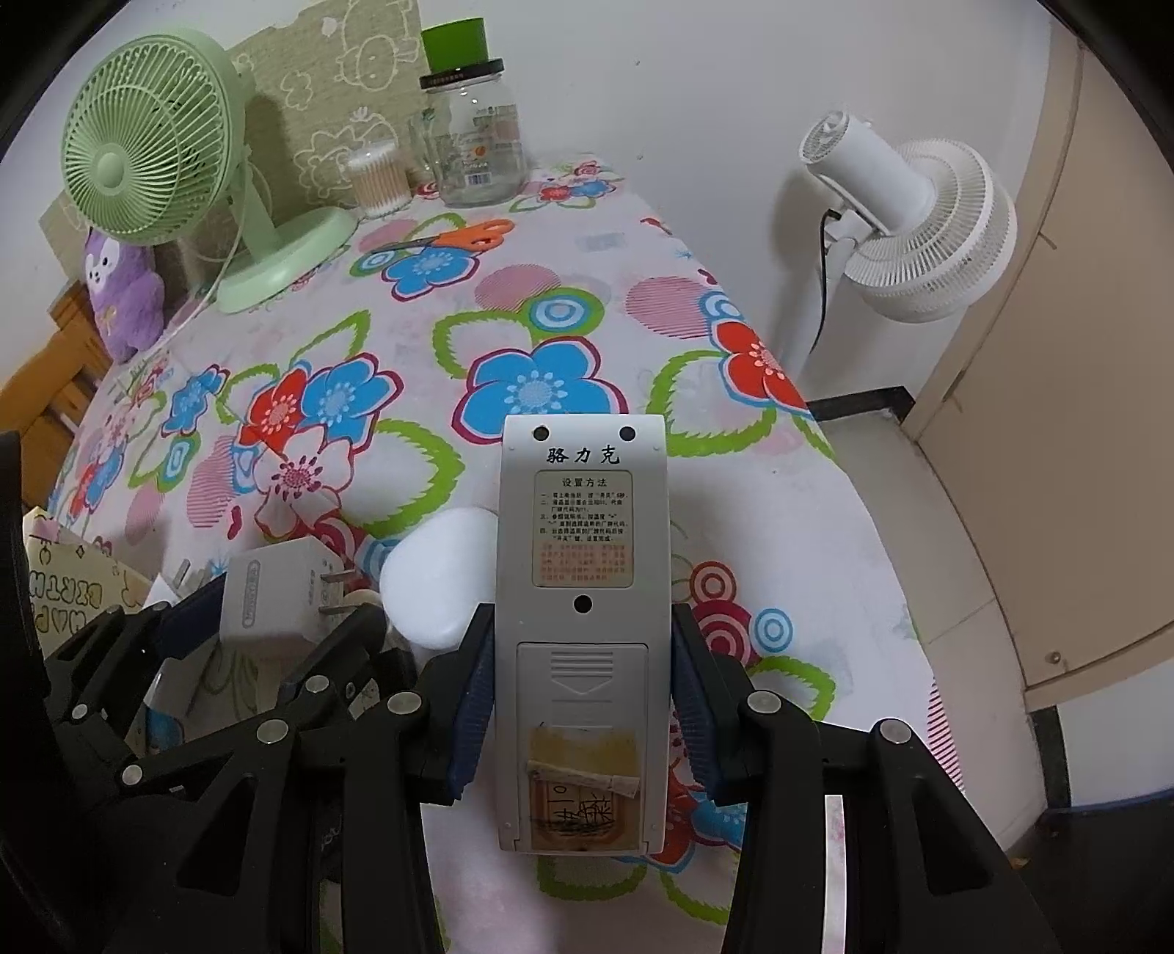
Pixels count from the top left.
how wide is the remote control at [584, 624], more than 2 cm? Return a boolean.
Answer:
true
